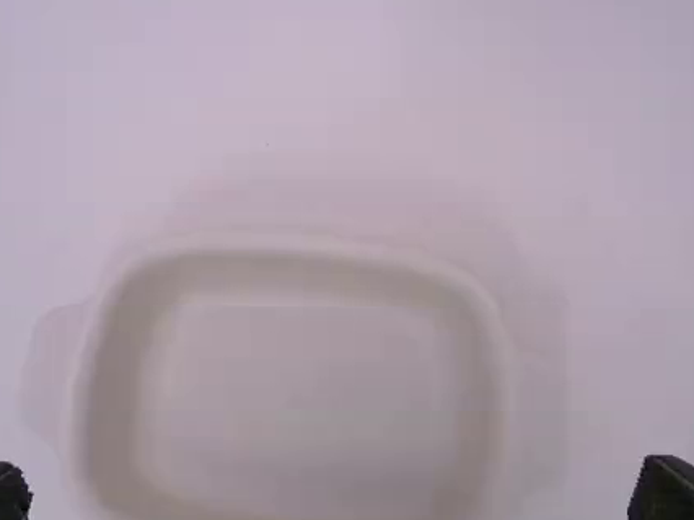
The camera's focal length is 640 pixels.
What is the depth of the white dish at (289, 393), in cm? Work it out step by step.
Physical size ≈ 18.5 cm
Edge pixels: (84, 373), (495, 418)
Apparent size = √((495 − 84)² + (418 − 373)²) = 413 px
Distance from the camera = focal length × physical size / apparent size = 640 × 18.5 / 413 = 28.7 cm
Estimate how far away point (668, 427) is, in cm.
30.5
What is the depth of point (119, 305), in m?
0.298
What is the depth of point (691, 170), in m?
0.343
